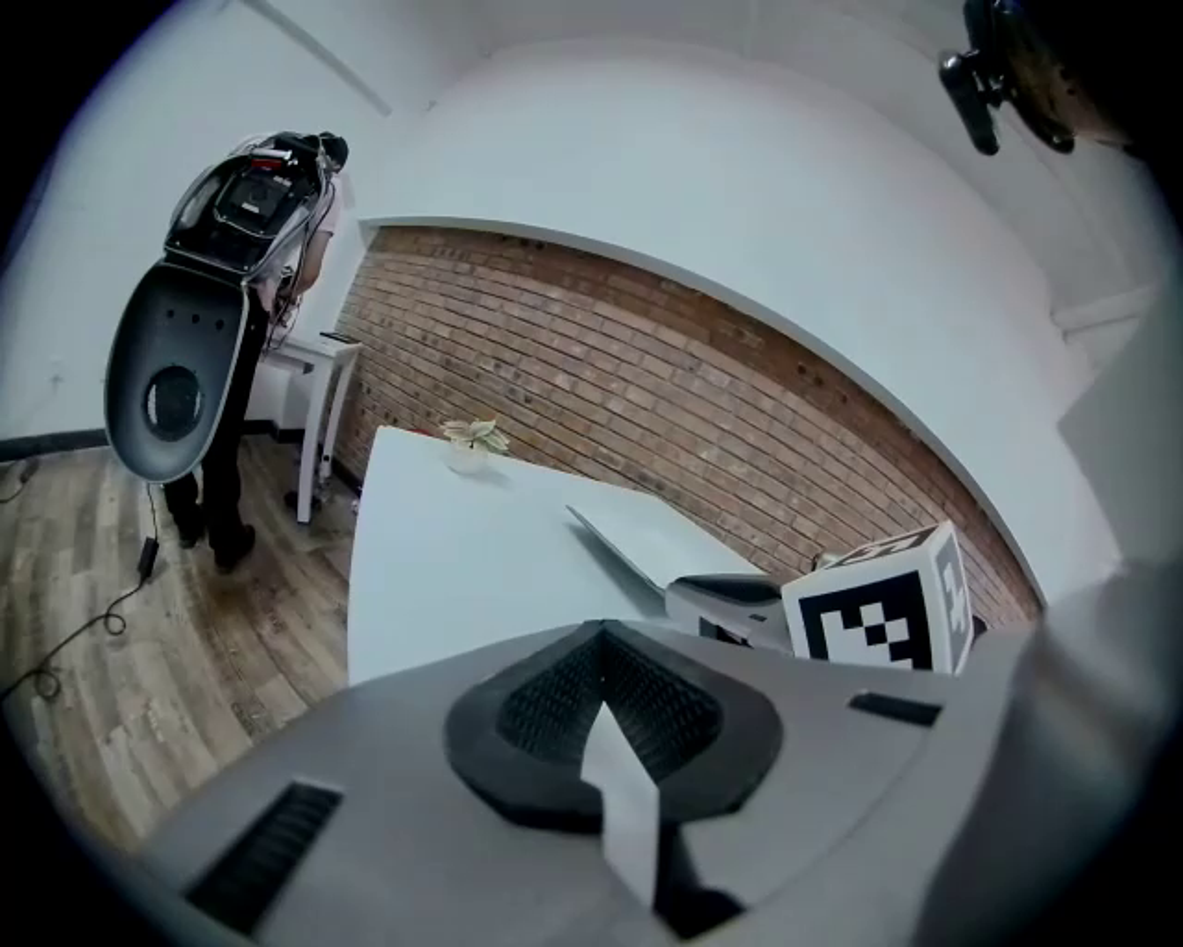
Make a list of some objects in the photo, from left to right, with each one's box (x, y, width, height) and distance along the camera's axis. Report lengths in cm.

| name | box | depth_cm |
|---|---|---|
| white side table | [348, 427, 414, 257] | 21.7 |
| potted plant | [442, 420, 68, 54] | 36.3 |

